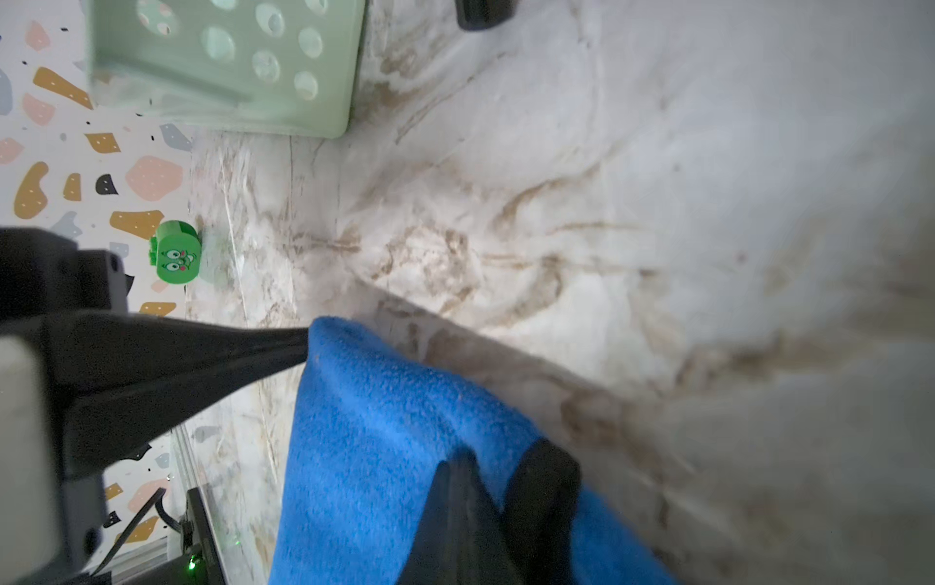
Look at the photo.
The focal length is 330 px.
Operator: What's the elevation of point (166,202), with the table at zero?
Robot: 1.5 centimetres
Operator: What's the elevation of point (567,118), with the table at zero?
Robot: 0.0 centimetres
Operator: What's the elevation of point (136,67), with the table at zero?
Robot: 7.3 centimetres
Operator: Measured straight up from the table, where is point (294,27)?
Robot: 3.1 centimetres
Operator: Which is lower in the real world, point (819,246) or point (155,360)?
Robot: point (819,246)
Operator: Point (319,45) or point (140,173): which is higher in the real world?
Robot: point (140,173)
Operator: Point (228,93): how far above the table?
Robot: 4.9 centimetres
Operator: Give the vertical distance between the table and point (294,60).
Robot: 3.0 centimetres
